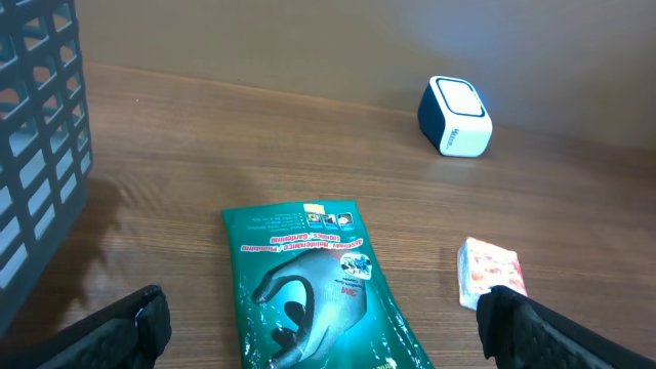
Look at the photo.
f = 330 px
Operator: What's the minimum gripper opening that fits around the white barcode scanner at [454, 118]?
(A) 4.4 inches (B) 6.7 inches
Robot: (A)
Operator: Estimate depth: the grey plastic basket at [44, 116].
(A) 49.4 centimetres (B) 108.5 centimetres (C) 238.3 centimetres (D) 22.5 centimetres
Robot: (D)
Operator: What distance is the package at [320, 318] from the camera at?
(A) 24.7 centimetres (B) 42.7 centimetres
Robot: (A)
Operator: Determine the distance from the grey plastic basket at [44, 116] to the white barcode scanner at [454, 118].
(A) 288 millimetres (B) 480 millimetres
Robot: (B)
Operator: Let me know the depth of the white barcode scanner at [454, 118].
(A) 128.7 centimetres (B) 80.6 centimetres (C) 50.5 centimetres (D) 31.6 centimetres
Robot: (C)
